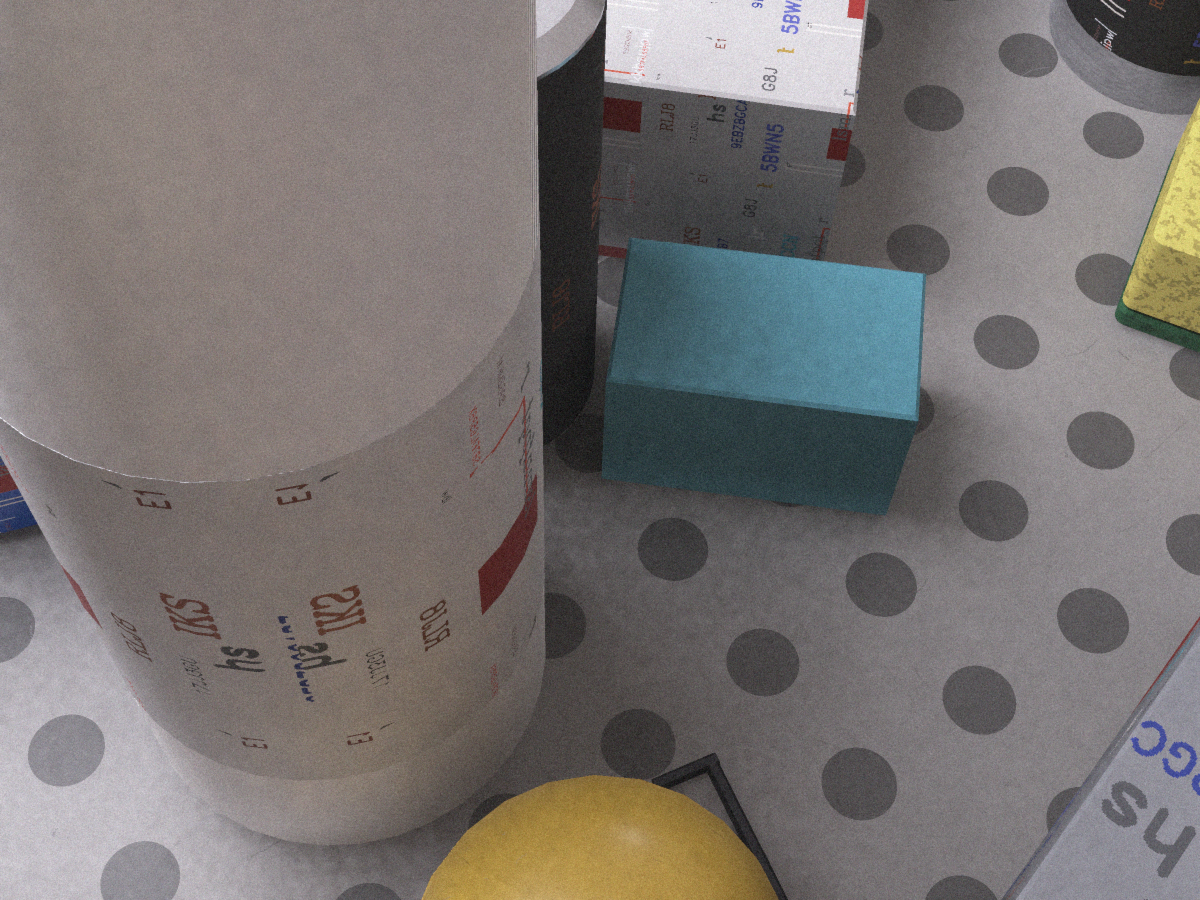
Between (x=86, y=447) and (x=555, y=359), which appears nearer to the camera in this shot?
(x=86, y=447)

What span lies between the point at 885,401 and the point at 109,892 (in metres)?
0.189

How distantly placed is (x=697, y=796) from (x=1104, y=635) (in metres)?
0.099

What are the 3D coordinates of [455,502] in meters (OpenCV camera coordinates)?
(-0.022, 0.008, 0.262)

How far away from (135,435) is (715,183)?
215mm

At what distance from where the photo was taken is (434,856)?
0.363m

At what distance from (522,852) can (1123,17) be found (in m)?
0.275

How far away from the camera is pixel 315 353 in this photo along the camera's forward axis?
8.27 inches

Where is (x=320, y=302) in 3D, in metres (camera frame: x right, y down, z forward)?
(-0.032, -0.017, 0.202)

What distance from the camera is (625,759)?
1.227ft

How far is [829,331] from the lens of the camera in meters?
0.378

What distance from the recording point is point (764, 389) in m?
0.370

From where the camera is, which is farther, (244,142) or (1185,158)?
(1185,158)

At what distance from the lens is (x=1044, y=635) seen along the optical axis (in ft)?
1.282

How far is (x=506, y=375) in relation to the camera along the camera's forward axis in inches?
9.95

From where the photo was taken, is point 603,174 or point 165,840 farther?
point 603,174

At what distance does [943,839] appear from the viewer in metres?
0.367

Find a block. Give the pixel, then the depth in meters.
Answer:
(763,376), 0.371 meters
